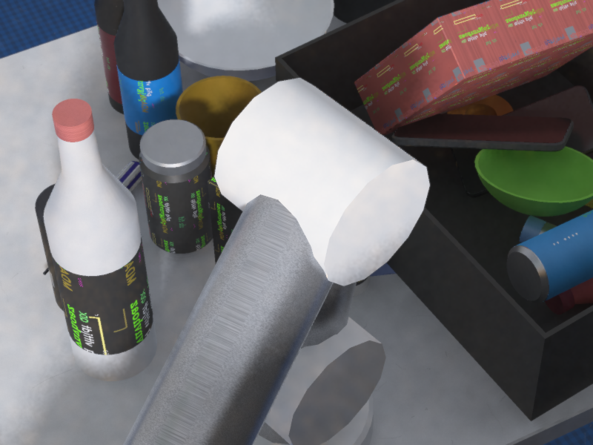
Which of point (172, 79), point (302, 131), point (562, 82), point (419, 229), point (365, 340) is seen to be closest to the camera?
point (302, 131)

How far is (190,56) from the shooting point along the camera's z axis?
163.5 centimetres

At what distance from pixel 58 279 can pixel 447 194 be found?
41.2cm

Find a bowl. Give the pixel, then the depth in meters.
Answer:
(537, 179), 1.444 meters

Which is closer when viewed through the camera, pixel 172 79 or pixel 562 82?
pixel 172 79

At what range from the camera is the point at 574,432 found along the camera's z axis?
6.899ft

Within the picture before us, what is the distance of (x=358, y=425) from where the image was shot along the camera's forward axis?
1.307 metres

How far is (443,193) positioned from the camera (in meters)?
1.514

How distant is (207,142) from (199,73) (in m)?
0.219

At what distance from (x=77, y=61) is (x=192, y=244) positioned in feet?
0.988

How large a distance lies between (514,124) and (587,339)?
0.253 m

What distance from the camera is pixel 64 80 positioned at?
163.4 cm

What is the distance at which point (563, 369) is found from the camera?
4.310 feet

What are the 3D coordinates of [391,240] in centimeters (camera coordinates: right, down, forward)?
(7.0, 1.3, 115.1)

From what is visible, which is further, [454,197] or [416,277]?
[454,197]

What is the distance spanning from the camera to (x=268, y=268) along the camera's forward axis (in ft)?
3.585

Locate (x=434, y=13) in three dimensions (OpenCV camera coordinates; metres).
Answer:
(0.139, -0.210, 1.565)

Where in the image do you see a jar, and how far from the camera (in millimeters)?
(176, 185), 1397 millimeters

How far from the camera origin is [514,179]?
144.1 centimetres
